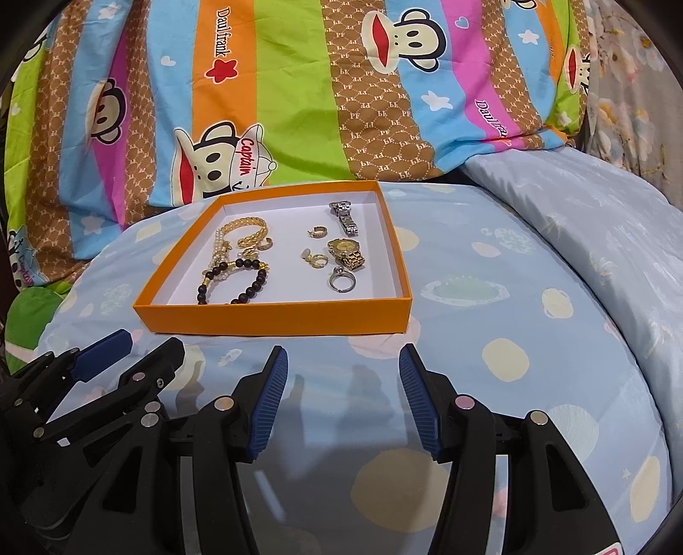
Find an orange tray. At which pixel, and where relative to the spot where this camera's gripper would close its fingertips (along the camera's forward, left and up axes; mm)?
(273, 318), offset (31, 44, 17)

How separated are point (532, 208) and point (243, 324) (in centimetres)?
32.7

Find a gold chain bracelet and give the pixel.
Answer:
(248, 225)

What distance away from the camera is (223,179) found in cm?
39.8

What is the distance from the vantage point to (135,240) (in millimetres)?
308

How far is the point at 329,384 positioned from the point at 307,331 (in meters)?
0.04

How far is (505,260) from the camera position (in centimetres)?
21.8

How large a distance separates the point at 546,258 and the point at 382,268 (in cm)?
18.1

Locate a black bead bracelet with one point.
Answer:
(256, 284)

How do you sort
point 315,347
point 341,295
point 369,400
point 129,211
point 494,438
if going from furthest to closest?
1. point 129,211
2. point 341,295
3. point 315,347
4. point 369,400
5. point 494,438

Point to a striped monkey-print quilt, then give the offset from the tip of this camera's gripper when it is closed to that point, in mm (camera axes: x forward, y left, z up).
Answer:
(299, 86), offset (254, 83, 411)

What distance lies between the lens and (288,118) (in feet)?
1.29

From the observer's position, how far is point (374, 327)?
0.17 metres

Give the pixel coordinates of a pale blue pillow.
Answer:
[598, 222]

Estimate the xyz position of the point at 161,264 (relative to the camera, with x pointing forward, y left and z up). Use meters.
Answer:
(0.199, 0.165, 0.021)

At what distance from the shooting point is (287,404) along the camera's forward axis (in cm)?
13.6

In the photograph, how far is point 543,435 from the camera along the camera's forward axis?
5.3cm

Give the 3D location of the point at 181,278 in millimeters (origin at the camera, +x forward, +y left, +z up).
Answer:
(226, 160, 9)

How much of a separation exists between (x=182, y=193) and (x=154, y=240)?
16.9 centimetres

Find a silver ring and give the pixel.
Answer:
(342,282)

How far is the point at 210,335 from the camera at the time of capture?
17.7cm

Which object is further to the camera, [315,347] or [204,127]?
[204,127]

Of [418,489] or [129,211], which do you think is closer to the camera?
[418,489]
